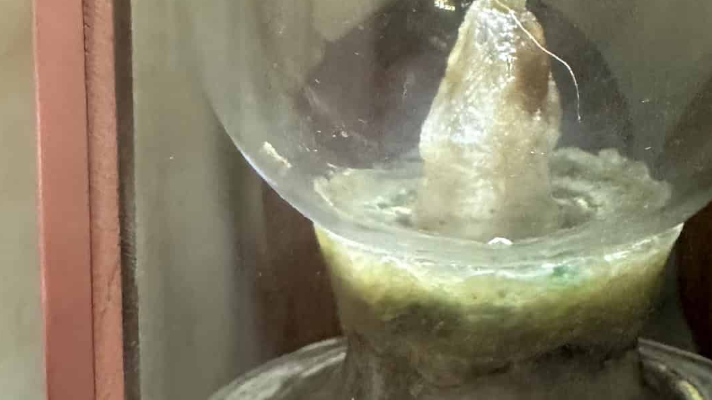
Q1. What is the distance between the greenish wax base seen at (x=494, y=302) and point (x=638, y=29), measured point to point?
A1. The direct distance between the greenish wax base seen at (x=494, y=302) and point (x=638, y=29) works out to 3.9 centimeters.

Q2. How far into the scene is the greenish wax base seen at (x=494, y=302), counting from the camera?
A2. The greenish wax base seen at (x=494, y=302) appears at a camera distance of 20.3 centimeters.

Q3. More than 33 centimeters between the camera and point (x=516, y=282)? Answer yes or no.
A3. no

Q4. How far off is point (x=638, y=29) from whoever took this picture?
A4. The camera sees point (x=638, y=29) at a depth of 20.8 centimeters.

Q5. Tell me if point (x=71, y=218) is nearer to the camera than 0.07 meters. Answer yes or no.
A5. no

